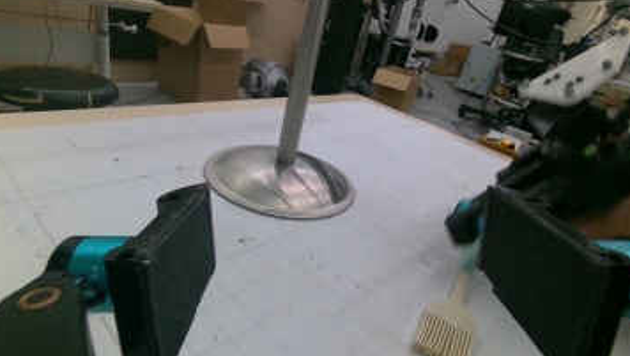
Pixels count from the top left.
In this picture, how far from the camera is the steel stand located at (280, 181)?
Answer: 35.5 centimetres
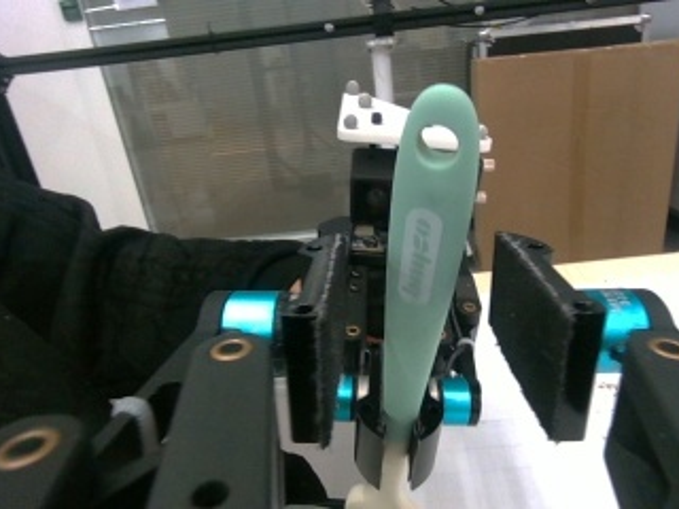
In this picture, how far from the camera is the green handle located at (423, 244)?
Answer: 11.4 centimetres
